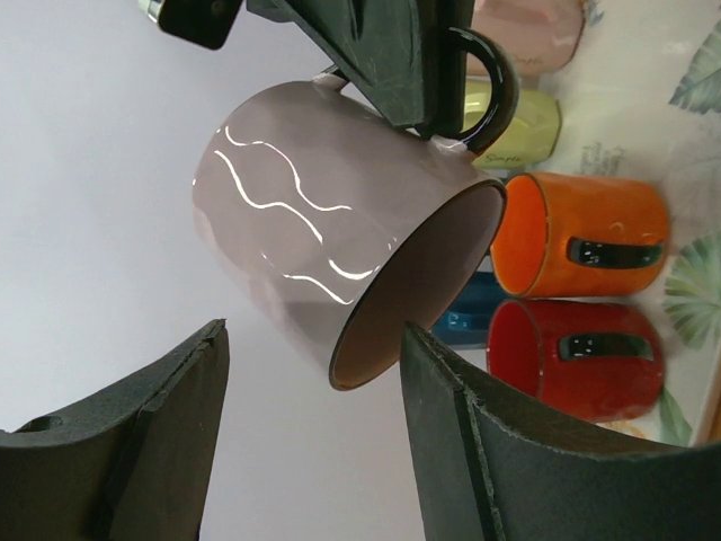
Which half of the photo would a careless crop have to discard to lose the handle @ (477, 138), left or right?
right
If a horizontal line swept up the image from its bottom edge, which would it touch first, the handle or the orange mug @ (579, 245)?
the orange mug
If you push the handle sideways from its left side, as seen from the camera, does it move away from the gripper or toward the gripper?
away from the gripper
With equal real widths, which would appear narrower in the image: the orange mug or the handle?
the orange mug
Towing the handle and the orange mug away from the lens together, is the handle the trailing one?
yes
